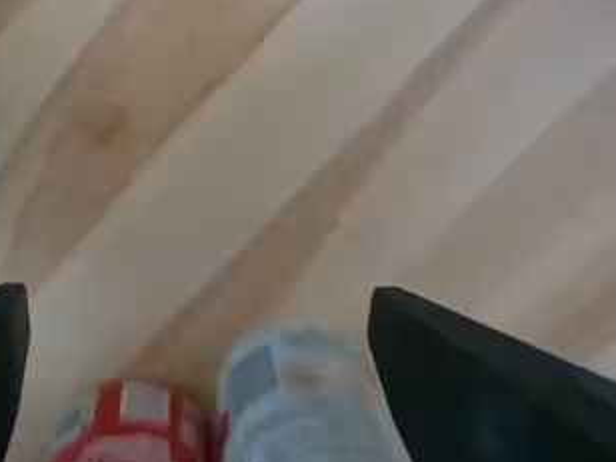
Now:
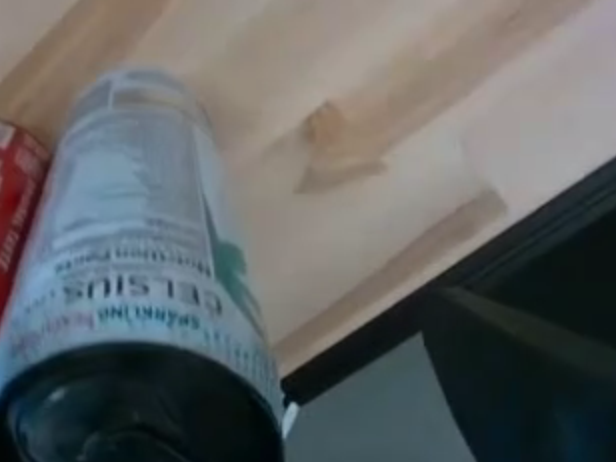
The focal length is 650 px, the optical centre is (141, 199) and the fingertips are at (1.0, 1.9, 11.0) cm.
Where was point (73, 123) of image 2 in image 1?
[243, 402]
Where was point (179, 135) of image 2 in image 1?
[366, 430]
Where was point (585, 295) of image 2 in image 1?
out of view
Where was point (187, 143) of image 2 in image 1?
[377, 438]
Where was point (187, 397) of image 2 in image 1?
out of view
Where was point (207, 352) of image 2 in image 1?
out of view
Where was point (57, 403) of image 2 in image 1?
out of view
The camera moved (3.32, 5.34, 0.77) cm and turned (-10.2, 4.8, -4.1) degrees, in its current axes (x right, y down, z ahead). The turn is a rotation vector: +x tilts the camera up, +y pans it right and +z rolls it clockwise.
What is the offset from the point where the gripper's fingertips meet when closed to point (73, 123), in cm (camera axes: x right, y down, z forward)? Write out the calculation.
Same point in image 1: (243, 402)
Lens distortion: small
With the camera's turn undone = (243, 402) rotated by (10.2, -4.8, 4.1) degrees = (175, 284)
Shift in y = 284 - 123 = 161 px
Pixels from centre = 284 - 199 = 85 px
Depth = (focal length * move down - pixels from centre * move ahead) / shift = (650 * 5.34 - 85 * 0.77) / 161 = (3471 - 65.45) / 161 = 3405.55 / 161 = 21.2 cm
Right of the camera = (x - centre x) * depth / focal length = (73 - 141) * 21.2 / 650 = -2.2 cm
Down from the camera = (y - centre y) * depth / focal length = (123 - 199) * 21.2 / 650 = -2.5 cm
From the fingertips = (right, down, depth) - fingertips = (-2.2, -2.5, 21.2) - (1.0, 1.9, 11.0) = (-3.2, -4.4, 10.2) cm
Is that point where the fingertips would close? no
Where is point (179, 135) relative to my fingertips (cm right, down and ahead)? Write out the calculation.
Same point in image 1: (366, 430)
Lens distortion: small
With the camera's turn undone = (366, 430) rotated by (10.2, -4.8, 4.1) degrees = (286, 315)
Shift in y = 315 - 135 = 180 px
Pixels from centre = 315 - 199 = 116 px
Depth = (focal length * move down - pixels from centre * move ahead) / shift = (650 * 5.34 - 116 * 0.77) / 180 = (3471 - 89.32) / 180 = 3381.68 / 180 = 18.8 cm
Right of the camera = (x - centre x) * depth / focal length = (179 - 141) * 18.8 / 650 = 1.1 cm
Down from the camera = (y - centre y) * depth / focal length = (135 - 199) * 18.8 / 650 = -1.9 cm
From the fingertips = (right, down, depth) - fingertips = (1.1, -1.9, 18.8) - (1.0, 1.9, 11.0) = (0.1, -3.8, 7.8) cm
Is that point where the fingertips would close? no
